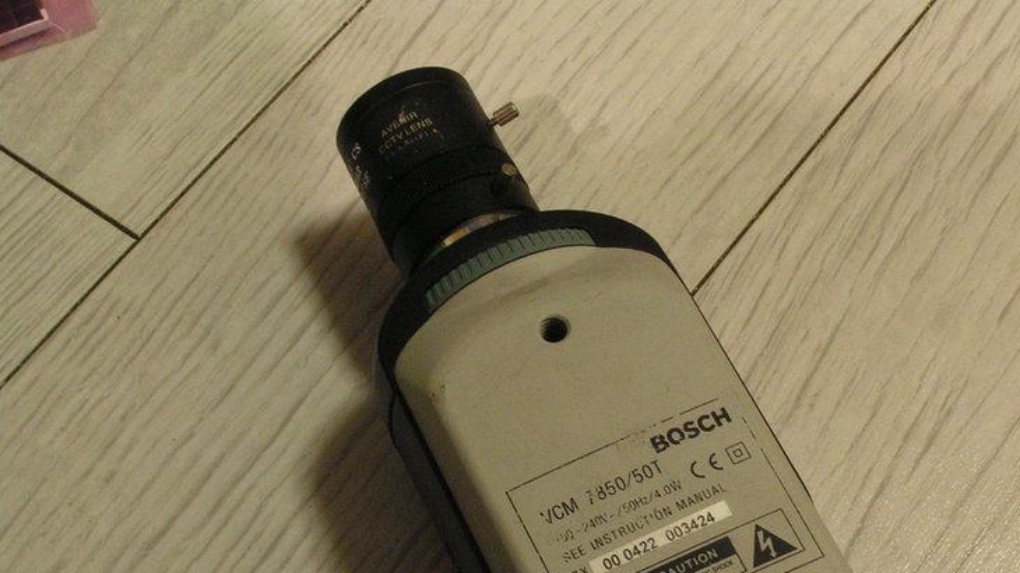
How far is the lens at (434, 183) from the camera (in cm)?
45.5
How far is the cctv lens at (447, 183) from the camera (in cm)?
45.5
